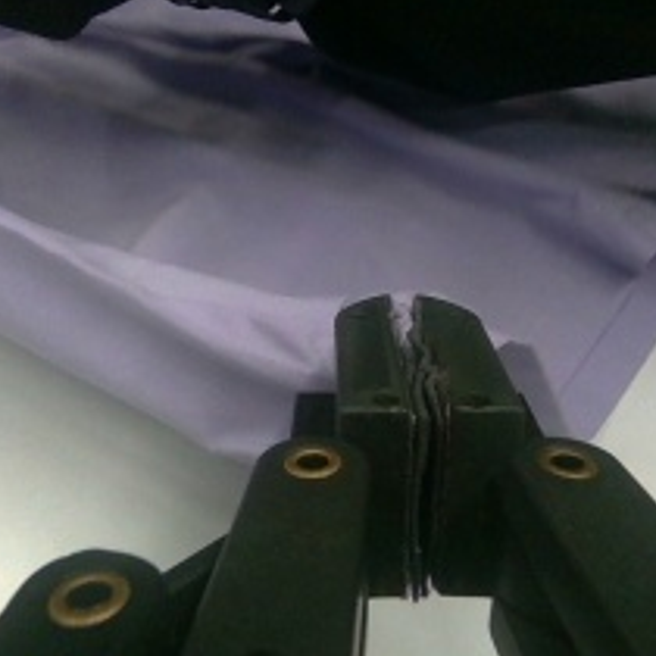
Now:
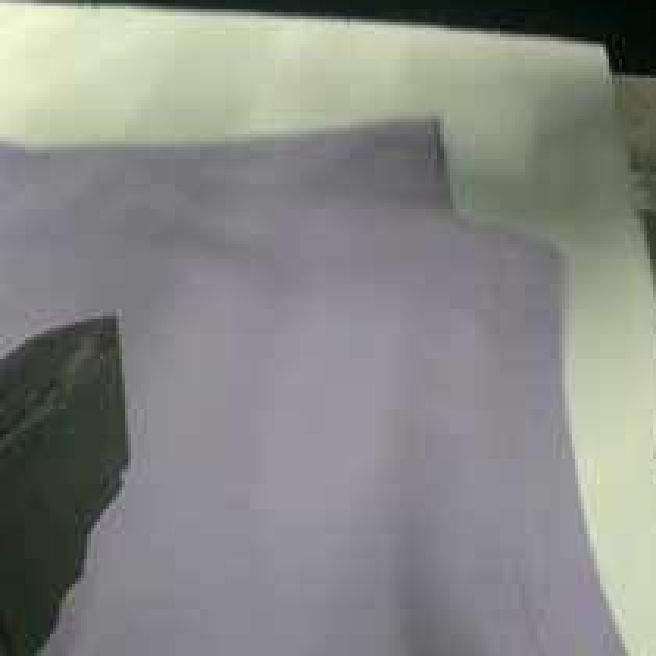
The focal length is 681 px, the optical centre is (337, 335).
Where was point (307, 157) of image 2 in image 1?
out of view
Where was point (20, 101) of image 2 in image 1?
out of view
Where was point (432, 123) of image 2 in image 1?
out of view
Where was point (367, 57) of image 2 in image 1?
out of view
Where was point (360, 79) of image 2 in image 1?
out of view
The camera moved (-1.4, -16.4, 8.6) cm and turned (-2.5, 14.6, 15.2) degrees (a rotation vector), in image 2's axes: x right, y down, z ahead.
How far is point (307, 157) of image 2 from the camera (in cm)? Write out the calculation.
In image 1: out of view, so can't triangulate
Estimated depth: about 27.4 cm
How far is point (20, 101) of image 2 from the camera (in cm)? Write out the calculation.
In image 1: out of view, so can't triangulate
Estimated depth: about 29.6 cm
